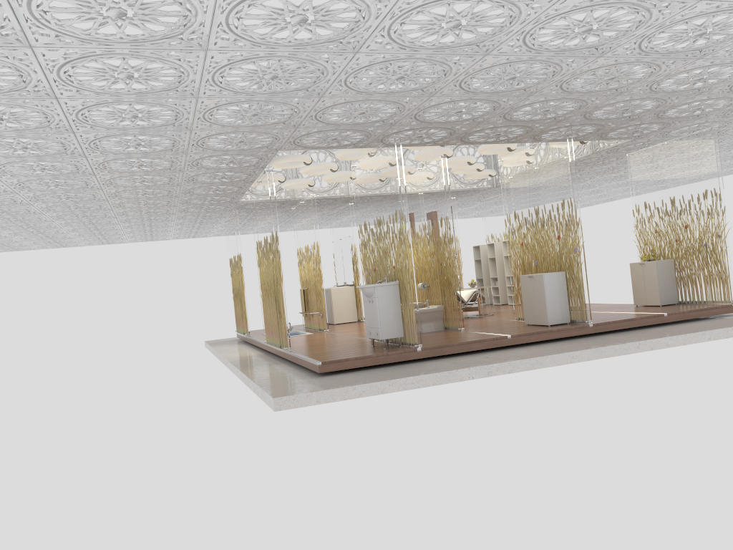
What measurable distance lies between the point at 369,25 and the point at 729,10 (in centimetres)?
302

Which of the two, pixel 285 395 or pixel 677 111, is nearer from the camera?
pixel 285 395

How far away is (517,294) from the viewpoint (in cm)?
1007

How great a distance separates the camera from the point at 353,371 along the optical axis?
7460mm

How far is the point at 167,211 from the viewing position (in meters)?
13.6

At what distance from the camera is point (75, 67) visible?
5048 millimetres

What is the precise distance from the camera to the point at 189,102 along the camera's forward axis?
622 centimetres

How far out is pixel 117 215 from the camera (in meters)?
13.5

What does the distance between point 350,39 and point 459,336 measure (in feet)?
15.2

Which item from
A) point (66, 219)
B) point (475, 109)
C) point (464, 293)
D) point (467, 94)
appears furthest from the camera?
point (66, 219)

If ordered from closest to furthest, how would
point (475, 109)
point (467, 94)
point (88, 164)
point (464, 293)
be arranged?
point (467, 94), point (475, 109), point (88, 164), point (464, 293)

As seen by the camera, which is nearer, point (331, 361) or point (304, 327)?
point (331, 361)

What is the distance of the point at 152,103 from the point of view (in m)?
6.15

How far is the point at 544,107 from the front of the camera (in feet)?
26.0

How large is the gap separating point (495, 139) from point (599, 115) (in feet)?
5.02

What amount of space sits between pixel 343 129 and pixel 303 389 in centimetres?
334

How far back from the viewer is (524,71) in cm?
635

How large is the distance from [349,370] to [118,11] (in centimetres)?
466

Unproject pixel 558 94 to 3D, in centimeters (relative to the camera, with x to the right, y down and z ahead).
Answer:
(223, -209, 735)

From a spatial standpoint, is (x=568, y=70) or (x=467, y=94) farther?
(x=467, y=94)

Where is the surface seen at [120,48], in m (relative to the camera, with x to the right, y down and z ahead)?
(-1.84, -1.70, 4.76)

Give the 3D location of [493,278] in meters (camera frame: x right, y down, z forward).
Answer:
(3.04, 0.08, 15.17)

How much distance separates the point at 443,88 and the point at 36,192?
22.6 feet
